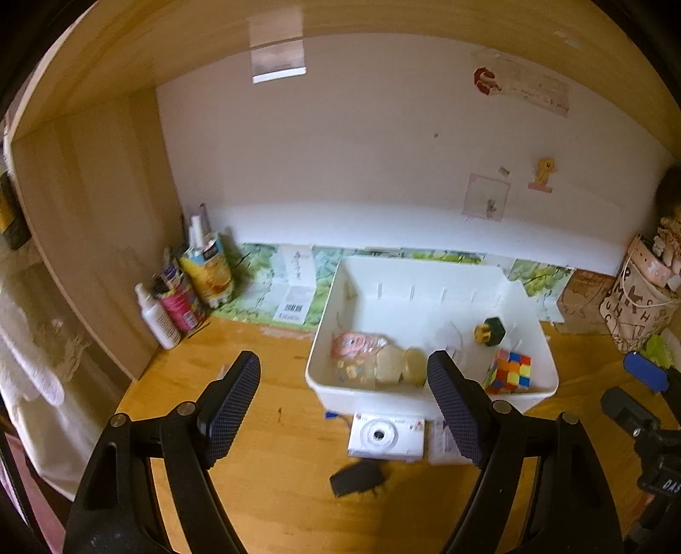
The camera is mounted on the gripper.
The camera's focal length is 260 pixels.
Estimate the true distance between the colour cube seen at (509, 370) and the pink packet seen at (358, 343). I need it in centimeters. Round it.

22 cm.

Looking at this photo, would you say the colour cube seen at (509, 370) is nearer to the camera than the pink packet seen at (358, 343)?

Yep.

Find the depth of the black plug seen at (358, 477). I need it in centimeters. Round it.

23 cm.

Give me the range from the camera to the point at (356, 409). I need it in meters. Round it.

0.29 m.

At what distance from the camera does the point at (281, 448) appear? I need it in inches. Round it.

11 in.

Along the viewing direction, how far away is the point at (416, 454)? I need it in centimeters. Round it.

25 cm.

